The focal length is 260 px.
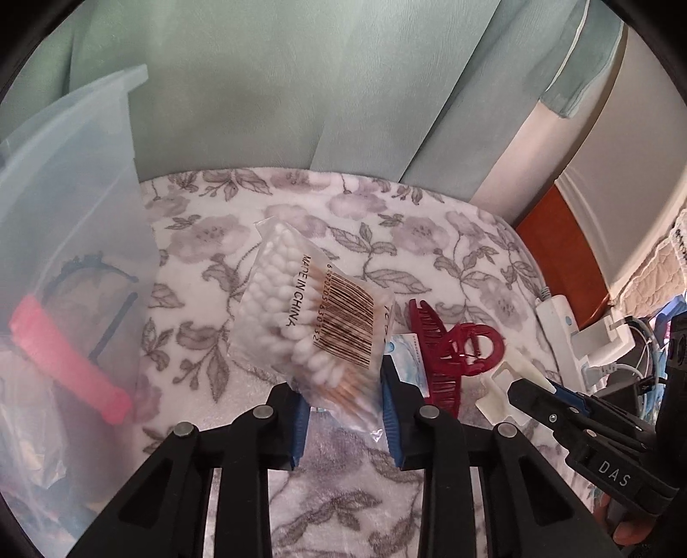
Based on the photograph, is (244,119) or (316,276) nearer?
(316,276)

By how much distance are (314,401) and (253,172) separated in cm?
25.9

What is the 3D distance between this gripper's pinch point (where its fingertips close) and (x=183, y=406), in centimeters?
11.3

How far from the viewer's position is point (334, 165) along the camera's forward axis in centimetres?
27.0

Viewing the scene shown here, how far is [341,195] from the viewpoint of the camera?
27.8 cm

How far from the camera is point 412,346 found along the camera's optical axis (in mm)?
174

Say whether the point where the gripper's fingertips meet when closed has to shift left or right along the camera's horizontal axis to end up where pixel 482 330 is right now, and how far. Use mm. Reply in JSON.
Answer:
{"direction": "right", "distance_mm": 94}

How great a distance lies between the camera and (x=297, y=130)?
0.228 meters

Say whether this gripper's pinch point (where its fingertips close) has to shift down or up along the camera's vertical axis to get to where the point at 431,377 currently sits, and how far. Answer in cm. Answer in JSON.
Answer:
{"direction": "down", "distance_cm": 2.0}

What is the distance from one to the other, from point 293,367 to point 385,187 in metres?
0.266

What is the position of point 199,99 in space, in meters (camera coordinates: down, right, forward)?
(-0.176, -0.128, 0.162)

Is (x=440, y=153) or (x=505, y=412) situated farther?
(x=440, y=153)

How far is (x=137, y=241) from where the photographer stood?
0.474 ft

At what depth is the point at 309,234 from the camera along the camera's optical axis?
24.1 centimetres

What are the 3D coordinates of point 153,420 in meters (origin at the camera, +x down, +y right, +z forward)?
(0.084, -0.127, 0.130)

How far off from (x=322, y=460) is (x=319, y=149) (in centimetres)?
27.7

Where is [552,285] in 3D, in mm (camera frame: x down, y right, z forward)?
(-14, 292, 281)

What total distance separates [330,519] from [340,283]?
14.8 cm

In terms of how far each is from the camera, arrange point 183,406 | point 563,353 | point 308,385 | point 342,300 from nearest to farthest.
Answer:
point 308,385 → point 342,300 → point 183,406 → point 563,353

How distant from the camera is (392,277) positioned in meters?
0.235

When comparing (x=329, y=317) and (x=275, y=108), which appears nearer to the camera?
(x=329, y=317)

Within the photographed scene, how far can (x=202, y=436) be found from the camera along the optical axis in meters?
0.070

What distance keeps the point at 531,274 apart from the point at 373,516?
344 mm

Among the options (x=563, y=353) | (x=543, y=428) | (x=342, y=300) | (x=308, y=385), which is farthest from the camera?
(x=563, y=353)

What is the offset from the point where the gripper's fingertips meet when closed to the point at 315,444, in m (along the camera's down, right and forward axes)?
(0.061, -0.016, 0.020)

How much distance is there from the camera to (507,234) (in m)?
0.334
